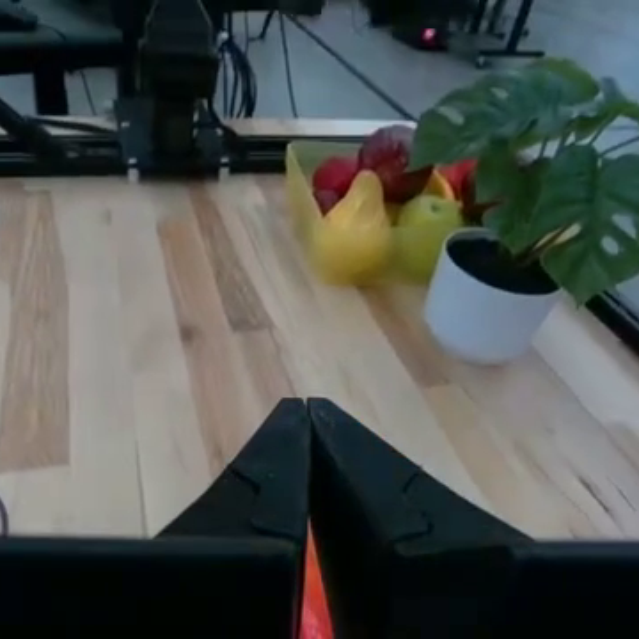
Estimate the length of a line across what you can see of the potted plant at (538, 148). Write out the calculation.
Physical size: about 16.1 cm
Edge pixels: (502, 71), (604, 290)
Size in the image = sqrt((604 - 502)^2 + (290 - 71)^2) = 242 px
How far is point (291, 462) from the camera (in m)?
0.077
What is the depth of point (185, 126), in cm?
66.6
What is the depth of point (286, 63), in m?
3.923
